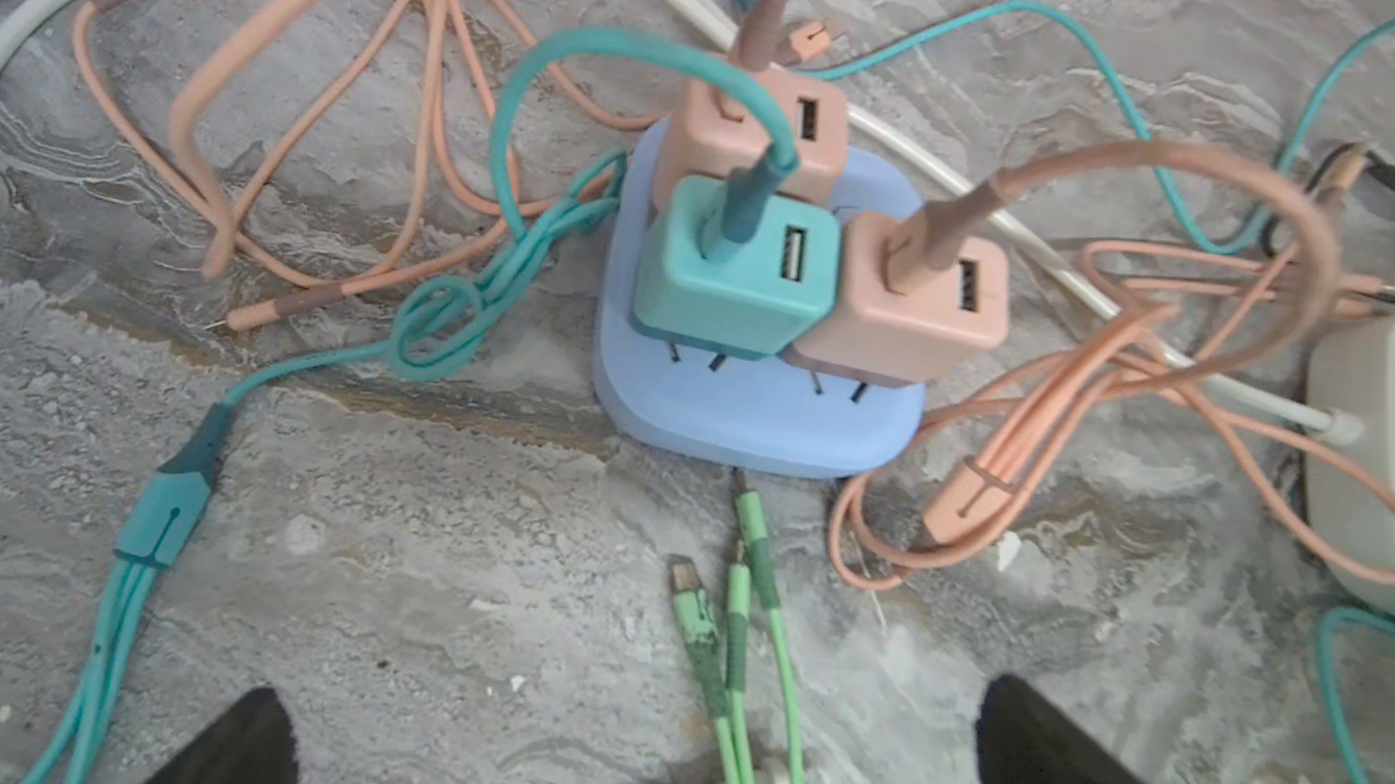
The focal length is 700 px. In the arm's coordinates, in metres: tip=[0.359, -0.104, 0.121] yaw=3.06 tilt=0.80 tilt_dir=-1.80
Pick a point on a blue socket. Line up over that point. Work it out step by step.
Blue socket: pixel (757, 423)
Where the gripper would land: (565, 640)
Gap right in the picture ≈ 0.049 m
Gap up in the picture ≈ 0.053 m
Picture right, in the arm's axes = (cos(yaw), sin(yaw)) = (cos(3.06), sin(3.06)) = (-0.997, 0.082)
Picture up, in the arm's axes = (-sin(yaw), cos(yaw)) = (-0.082, -0.997)
Move = gap right × picture right + gap up × picture up = 0.049 × (-0.997, 0.082) + 0.053 × (-0.082, -0.997) = (-0.053, -0.049) m
Target = tip + move = (0.359, -0.104) + (-0.053, -0.049) = (0.306, -0.153) m
Distance to move = √((-0.053)² + (-0.049)²) = 0.072 m
Lined up to begin with (within 0.02 m)? 0.072 ≥ 0.02, so no
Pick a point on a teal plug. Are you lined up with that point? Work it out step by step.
Teal plug: pixel (733, 272)
Where the gripper would land: (565, 640)
Gap right in the picture ≈ 0.029 m
Gap up in the picture ≈ 0.075 m
Picture right, in the arm's axes = (cos(yaw), sin(yaw)) = (cos(3.06), sin(3.06)) = (-0.997, 0.082)
Picture up, in the arm's axes = (-sin(yaw), cos(yaw)) = (-0.082, -0.997)
Move = gap right × picture right + gap up × picture up = 0.029 × (-0.997, 0.082) + 0.075 × (-0.082, -0.997) = (-0.035, -0.072) m
Target = tip + move = (0.359, -0.104) + (-0.035, -0.072) = (0.324, -0.176) m
Distance to move = √((-0.035)² + (-0.072)²) = 0.080 m
Lined up (within 0.02 m)? 0.080 ≥ 0.02, so no
